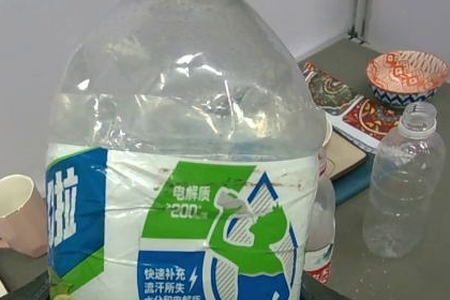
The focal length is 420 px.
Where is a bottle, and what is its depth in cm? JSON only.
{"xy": [409, 159], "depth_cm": 40.5}
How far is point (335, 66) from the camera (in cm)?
80.3
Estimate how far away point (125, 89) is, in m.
0.078
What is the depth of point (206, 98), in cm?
7.7
